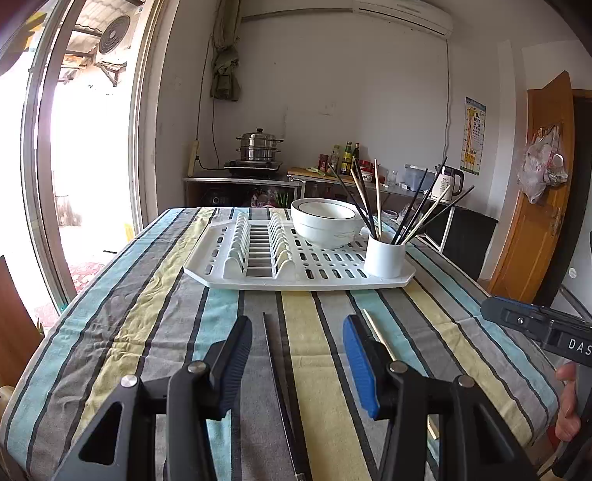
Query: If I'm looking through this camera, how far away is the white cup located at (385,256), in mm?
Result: Measured from the camera, the white cup located at (385,256) is 362 millimetres away.
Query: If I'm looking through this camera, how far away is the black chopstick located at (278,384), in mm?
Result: Measured from the camera, the black chopstick located at (278,384) is 190 millimetres away.
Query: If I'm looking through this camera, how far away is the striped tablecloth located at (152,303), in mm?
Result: Measured from the camera, the striped tablecloth located at (152,303) is 271 millimetres away.
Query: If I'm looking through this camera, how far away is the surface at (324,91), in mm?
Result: Measured from the camera, the surface at (324,91) is 1530 millimetres away.
